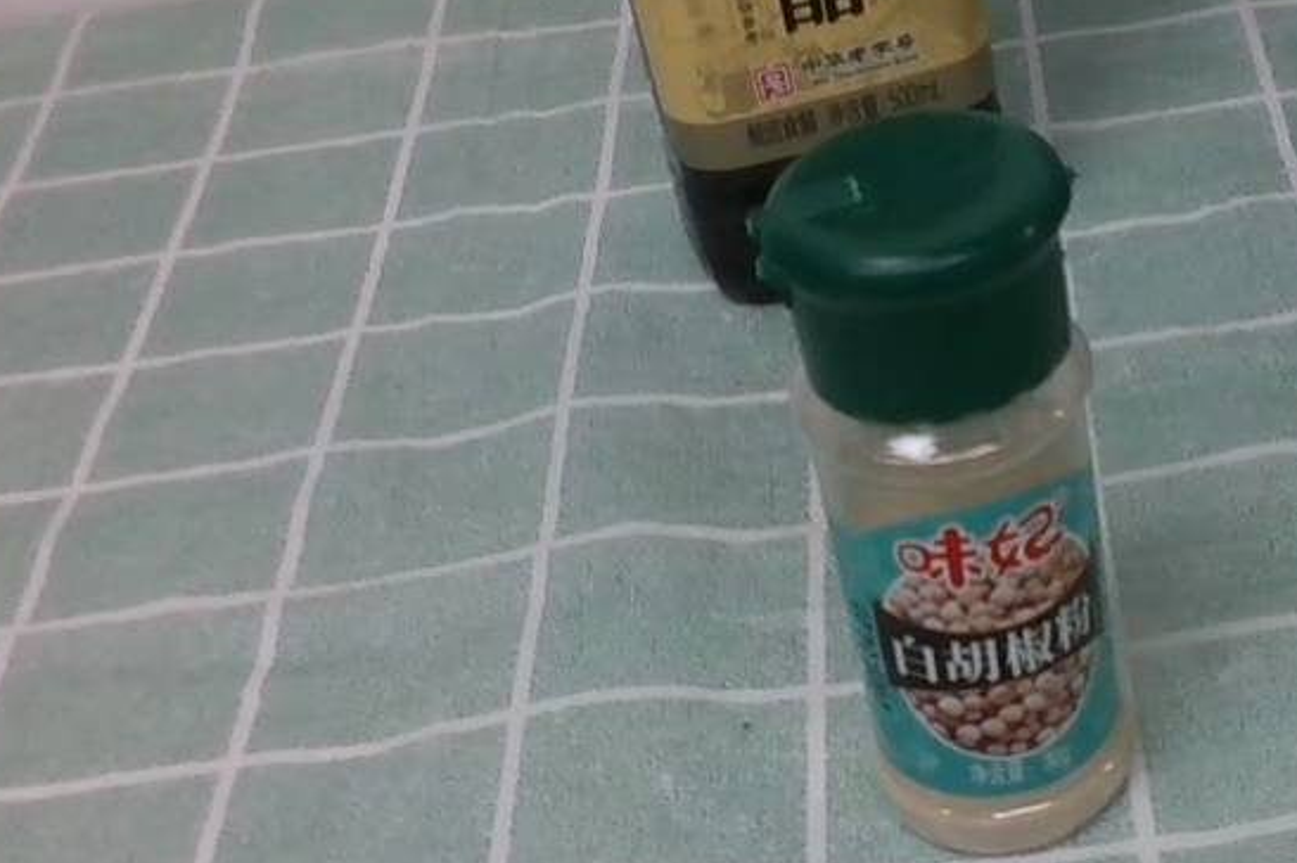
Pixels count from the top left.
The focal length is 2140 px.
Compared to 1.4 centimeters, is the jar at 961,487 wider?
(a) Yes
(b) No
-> a
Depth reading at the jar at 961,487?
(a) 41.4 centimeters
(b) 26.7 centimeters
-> b
